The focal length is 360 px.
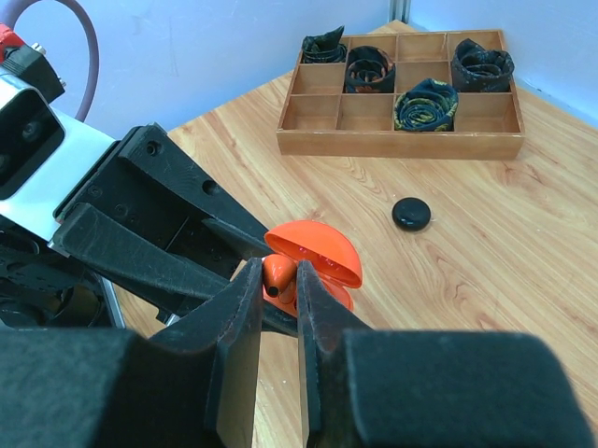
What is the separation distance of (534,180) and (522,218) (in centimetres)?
7.1

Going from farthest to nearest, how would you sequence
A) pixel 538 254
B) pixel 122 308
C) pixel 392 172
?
1. pixel 392 172
2. pixel 122 308
3. pixel 538 254

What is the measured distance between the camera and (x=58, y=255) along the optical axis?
26.6 centimetres

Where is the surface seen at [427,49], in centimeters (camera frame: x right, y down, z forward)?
(23.8, -31.1, 65.3)

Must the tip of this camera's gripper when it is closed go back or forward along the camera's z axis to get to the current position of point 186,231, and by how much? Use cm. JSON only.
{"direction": "forward", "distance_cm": 5.4}

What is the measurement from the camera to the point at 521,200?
1.572ft

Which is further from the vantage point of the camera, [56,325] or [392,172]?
[392,172]

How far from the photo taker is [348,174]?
21.53 inches

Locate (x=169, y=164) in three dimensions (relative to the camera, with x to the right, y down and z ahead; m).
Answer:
(-0.062, -0.028, 0.176)

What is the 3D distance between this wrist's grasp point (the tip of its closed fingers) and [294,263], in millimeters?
9

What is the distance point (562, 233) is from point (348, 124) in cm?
33.7

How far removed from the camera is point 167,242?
0.642 ft

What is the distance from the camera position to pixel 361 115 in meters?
0.598

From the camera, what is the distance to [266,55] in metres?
0.700

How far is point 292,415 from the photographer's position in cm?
37.5

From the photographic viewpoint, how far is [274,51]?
2.304ft

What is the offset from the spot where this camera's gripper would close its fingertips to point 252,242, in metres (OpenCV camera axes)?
(-0.015, -0.009, 0.032)

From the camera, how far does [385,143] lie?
53.0cm

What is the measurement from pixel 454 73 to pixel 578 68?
0.186 meters

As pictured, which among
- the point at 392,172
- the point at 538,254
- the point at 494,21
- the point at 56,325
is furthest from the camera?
the point at 494,21

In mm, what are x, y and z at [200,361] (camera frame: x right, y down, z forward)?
(-12, 18, 47)

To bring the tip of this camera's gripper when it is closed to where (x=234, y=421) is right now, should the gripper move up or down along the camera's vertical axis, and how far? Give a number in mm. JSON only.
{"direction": "down", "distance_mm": 21}

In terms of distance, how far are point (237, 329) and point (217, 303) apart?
20 mm

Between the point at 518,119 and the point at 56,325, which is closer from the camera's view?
the point at 56,325

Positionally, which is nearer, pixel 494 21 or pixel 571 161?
pixel 571 161

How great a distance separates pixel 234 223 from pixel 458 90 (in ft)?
1.667

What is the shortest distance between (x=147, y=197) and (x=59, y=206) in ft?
0.127
